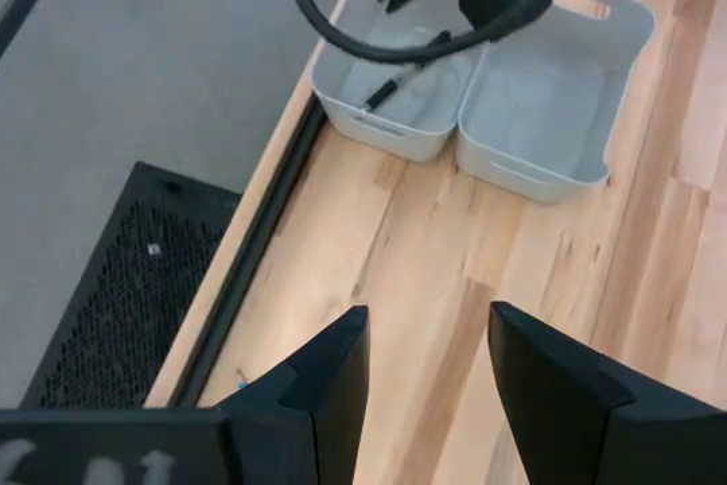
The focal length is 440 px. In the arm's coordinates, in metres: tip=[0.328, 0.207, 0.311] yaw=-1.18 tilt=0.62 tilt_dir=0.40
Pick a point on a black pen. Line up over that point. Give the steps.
Black pen: at (401, 78)
Where the gripper would land: (403, 358)
Offset right in the picture: about 0.002 m
Offset up in the picture: about 0.290 m
Picture right, in the arm's axes = (cos(yaw), sin(yaw)) = (cos(-1.18), sin(-1.18)) = (0.381, -0.925)
Picture up, in the arm's axes = (-sin(yaw), cos(yaw)) = (0.925, 0.381)
Move = offset right * picture right + offset up * picture up = 0.002 * (0.381, -0.925) + 0.290 * (0.925, 0.381) = (0.269, 0.109) m
New position = tip + move = (0.328, 0.207) + (0.269, 0.109) = (0.597, 0.316) m
Length of the move = sqrt(0.269^2 + 0.109^2) = 0.290 m
Lined up already (within 0.02 m)? 0.290 >= 0.02, so no
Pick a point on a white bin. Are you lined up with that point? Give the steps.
White bin: at (545, 93)
Where the gripper would land: (403, 358)
Offset right in the picture: about 0.158 m
Offset up in the picture: about 0.276 m
Picture right, in the arm's axes = (cos(yaw), sin(yaw)) = (cos(-1.18), sin(-1.18)) = (0.381, -0.925)
Picture up, in the arm's axes = (-sin(yaw), cos(yaw)) = (0.925, 0.381)
Move = offset right * picture right + offset up * picture up = 0.158 * (0.381, -0.925) + 0.276 * (0.925, 0.381) = (0.315, -0.041) m
New position = tip + move = (0.328, 0.207) + (0.315, -0.041) = (0.643, 0.166) m
Length of the move = sqrt(0.315^2 + (-0.041)^2) = 0.318 m
Lined up (within 0.02 m)? 0.318 >= 0.02, so no
